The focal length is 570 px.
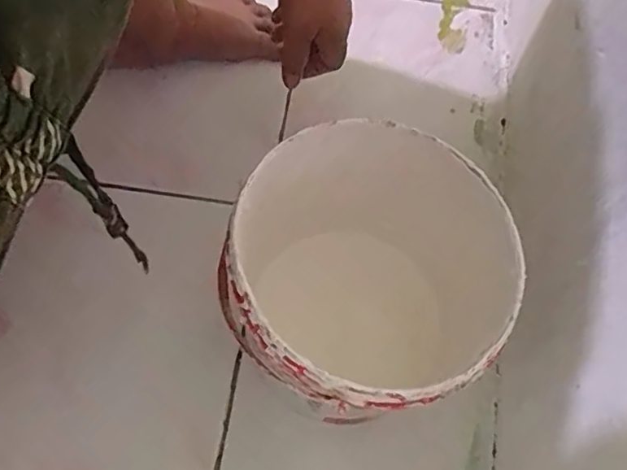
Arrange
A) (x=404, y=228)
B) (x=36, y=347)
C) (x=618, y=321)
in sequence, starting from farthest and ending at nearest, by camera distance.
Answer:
(x=36, y=347)
(x=404, y=228)
(x=618, y=321)

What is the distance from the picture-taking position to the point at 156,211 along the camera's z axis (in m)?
0.52

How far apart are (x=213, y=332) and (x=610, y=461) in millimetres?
312

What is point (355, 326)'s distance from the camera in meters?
0.48

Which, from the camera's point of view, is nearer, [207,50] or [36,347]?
[36,347]

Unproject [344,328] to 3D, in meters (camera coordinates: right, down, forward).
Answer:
(0.027, 0.080, 0.488)

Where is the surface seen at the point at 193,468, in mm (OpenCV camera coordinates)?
(-96, 186, 449)

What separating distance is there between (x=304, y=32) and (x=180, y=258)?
0.726ft

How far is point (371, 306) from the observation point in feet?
1.55

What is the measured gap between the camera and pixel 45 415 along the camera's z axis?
1.510ft

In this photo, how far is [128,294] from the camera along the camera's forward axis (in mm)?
492

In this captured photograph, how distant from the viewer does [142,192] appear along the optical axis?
52.6 cm

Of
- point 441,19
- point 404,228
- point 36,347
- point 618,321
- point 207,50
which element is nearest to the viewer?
point 618,321

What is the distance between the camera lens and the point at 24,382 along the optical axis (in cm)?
46.6

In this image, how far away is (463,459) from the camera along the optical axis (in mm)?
465

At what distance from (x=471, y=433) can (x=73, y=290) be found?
361 mm

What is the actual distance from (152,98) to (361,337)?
0.34 metres

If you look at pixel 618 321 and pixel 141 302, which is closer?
pixel 618 321

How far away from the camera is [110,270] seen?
0.49 m

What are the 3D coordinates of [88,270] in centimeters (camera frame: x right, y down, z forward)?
(-19.8, 3.1, 49.4)

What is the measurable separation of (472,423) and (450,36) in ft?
1.33

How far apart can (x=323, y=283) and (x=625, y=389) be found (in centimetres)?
25.3

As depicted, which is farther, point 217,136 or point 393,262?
point 217,136
